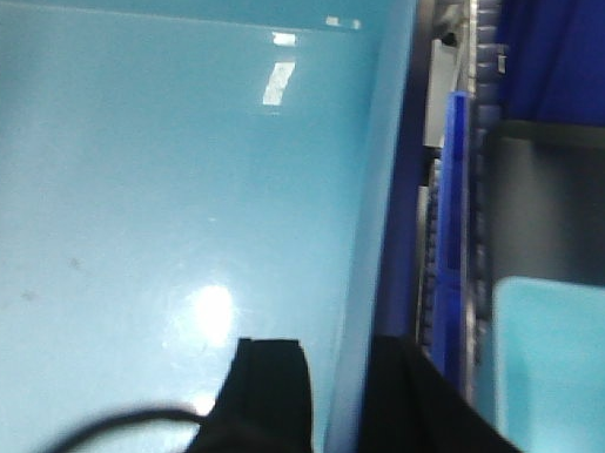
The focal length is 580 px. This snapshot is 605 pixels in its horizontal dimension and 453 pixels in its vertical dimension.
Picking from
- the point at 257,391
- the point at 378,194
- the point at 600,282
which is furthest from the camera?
the point at 600,282

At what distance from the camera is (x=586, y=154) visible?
52.0cm

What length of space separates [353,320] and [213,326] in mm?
122

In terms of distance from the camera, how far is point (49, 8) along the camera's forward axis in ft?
0.764

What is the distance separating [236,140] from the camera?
0.221 meters

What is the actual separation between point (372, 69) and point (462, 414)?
0.177 m

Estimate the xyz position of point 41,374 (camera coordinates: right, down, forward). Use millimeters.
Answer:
(-105, 60, 241)

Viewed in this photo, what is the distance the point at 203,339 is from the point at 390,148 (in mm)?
121

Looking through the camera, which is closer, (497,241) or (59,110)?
(59,110)

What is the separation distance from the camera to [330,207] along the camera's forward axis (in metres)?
0.230

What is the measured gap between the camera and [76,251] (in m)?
0.221

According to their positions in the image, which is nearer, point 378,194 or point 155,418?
point 378,194

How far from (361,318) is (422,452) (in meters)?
0.037

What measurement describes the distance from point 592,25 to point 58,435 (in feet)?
1.449

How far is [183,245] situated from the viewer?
0.721 ft

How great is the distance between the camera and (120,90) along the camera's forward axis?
22.2cm

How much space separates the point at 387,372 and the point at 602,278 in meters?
0.416

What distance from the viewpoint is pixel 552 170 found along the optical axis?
0.512 metres

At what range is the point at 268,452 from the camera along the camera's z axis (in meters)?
0.082

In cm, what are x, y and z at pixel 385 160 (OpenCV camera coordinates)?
(2.2, -1.7, 14.9)

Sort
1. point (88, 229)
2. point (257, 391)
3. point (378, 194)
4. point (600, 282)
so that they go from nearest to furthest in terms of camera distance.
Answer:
point (257, 391) → point (378, 194) → point (88, 229) → point (600, 282)

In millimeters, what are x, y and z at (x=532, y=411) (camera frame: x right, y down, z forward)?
(145, 116, 364)
